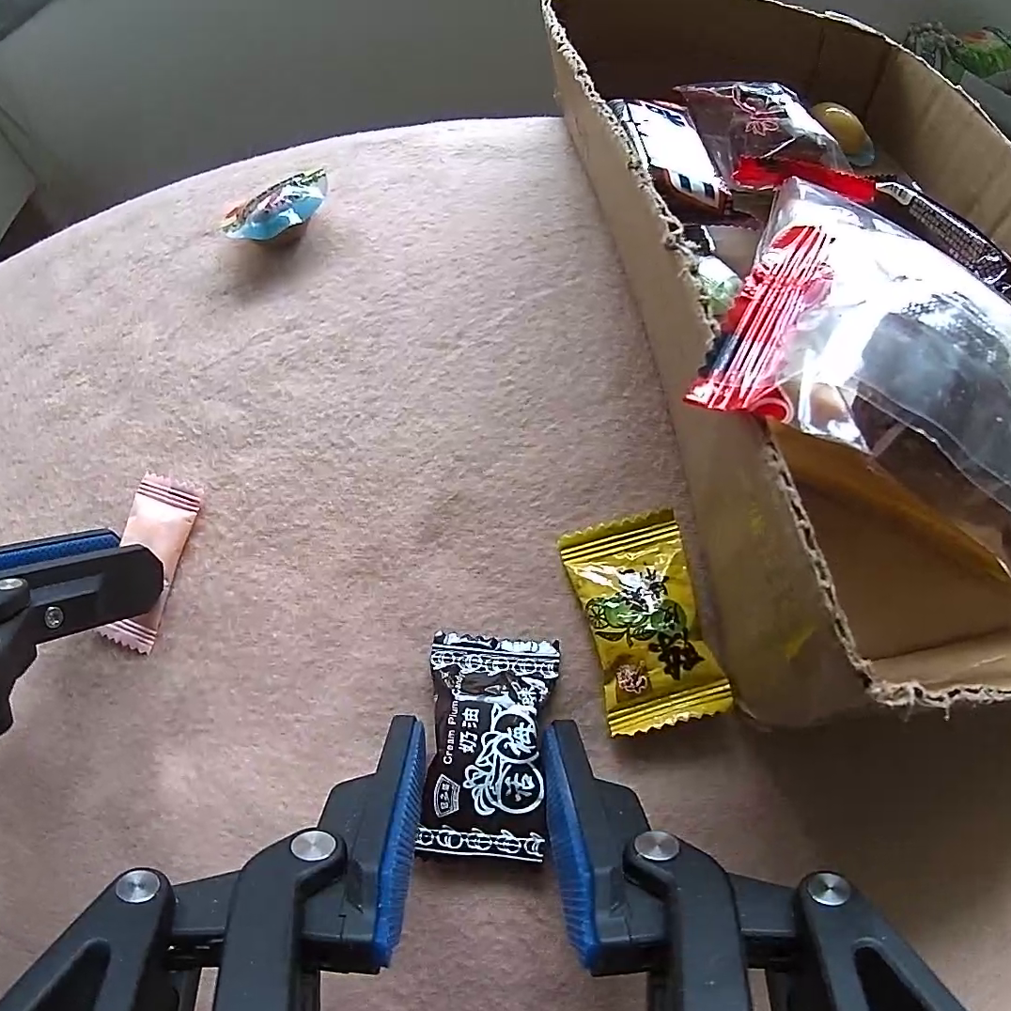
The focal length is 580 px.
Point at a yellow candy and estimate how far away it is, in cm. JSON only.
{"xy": [643, 626], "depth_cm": 12.0}
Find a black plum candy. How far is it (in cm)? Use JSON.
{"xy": [492, 682], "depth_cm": 12.3}
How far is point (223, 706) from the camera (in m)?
0.134
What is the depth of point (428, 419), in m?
0.147
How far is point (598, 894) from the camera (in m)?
0.072
